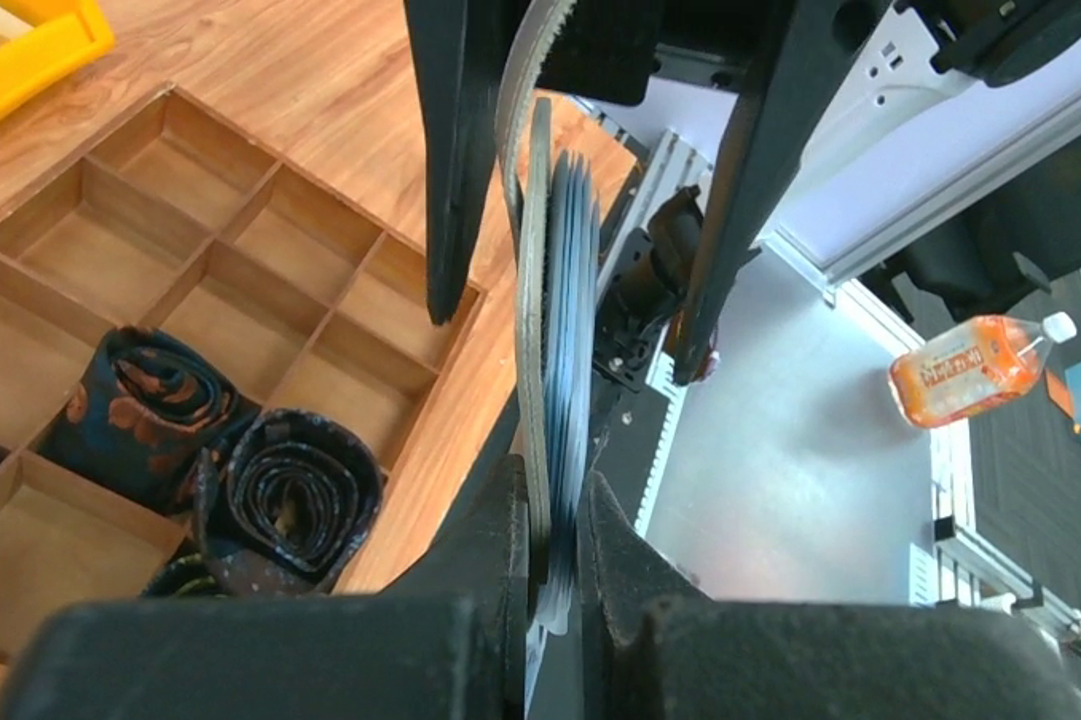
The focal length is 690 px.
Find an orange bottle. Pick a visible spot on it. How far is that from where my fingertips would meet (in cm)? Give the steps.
Where the fingertips would meet: pixel (558, 475), depth ≈ 14.9 cm
Orange bottle: pixel (974, 367), depth ≈ 79.9 cm
Ahead = object depth - fingertip depth = 79.9 - 14.9 = 65.0 cm
Right of the fingertips ≈ 48.3 cm
Down from the fingertips ≈ -4.5 cm
Distance = √(ahead² + right² + down²) = √(65.0² + 48.3² + (-4.5)²) = 81.1 cm
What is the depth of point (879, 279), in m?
2.55
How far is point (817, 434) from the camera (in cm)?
76.5
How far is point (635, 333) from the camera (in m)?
0.66
